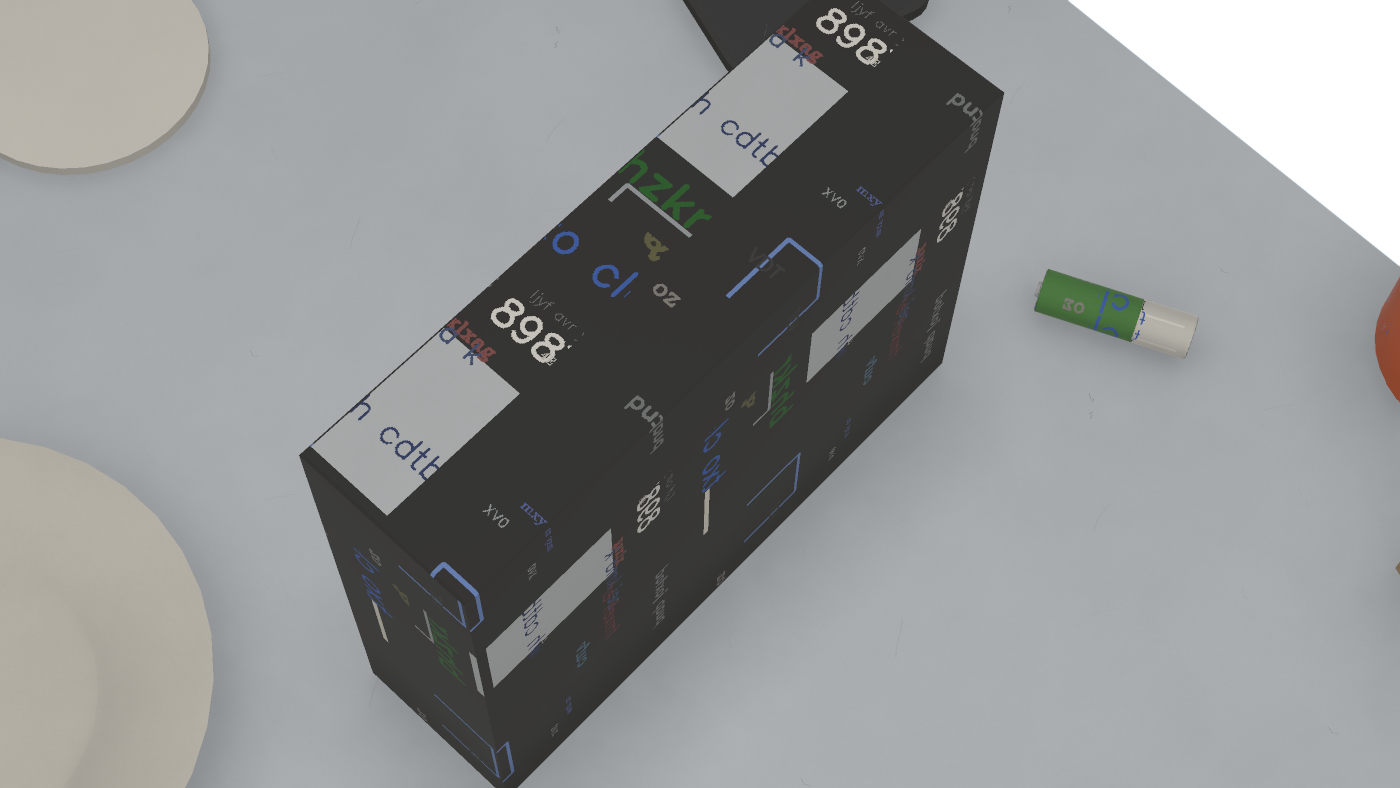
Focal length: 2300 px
<question>The battery at (1115, 313) closer than the box at (657, 382)? True or false?</question>
<answer>False</answer>
<question>Check whether the distance from the camera to the surface at (1019, 173) is below 10 in. True or false?</question>
<answer>False</answer>
<question>Checking: how far is the box at (657, 382) from the battery at (1115, 313)?</question>
<answer>8.8 in</answer>
<question>what's the real distance the surface at (1393, 515) to the surface at (104, 645)</question>
<answer>15.5 in</answer>
